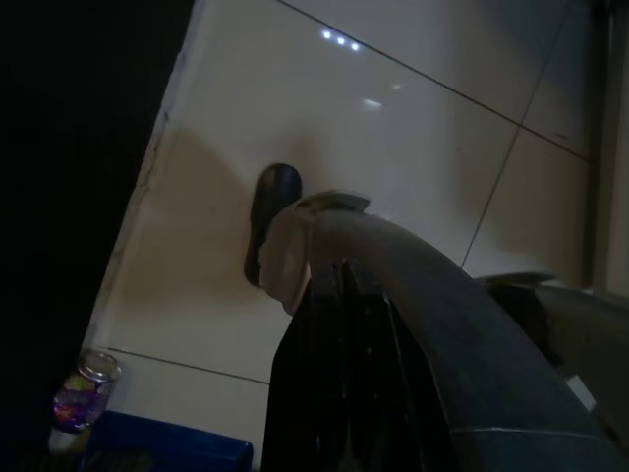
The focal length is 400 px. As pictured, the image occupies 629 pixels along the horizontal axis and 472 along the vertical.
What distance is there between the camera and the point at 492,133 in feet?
2.186

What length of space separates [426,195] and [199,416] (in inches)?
19.80

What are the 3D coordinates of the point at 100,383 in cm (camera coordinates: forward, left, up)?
(55.4, 30.3, -20.7)

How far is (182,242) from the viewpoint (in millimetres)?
574

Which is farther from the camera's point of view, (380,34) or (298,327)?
(380,34)

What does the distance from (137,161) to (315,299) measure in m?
0.525

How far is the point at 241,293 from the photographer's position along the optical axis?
0.608m

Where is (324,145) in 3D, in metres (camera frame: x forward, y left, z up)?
(0.601, -0.009, 0.135)

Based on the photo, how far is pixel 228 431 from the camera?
641mm

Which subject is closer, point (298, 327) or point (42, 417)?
point (298, 327)

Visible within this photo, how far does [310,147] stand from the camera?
596 millimetres

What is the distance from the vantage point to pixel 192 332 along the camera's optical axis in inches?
23.55

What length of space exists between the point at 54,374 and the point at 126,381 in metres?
0.091

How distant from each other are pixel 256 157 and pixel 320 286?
0.510m

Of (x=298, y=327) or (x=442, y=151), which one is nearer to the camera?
(x=298, y=327)

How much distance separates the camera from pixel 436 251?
0.488 feet

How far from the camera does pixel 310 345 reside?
0.076 metres

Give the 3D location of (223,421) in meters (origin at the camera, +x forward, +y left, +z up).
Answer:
(0.634, 0.151, -0.296)

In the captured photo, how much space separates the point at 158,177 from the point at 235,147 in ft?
0.372

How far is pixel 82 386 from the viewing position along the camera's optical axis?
1.797 feet

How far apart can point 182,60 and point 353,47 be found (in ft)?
0.799
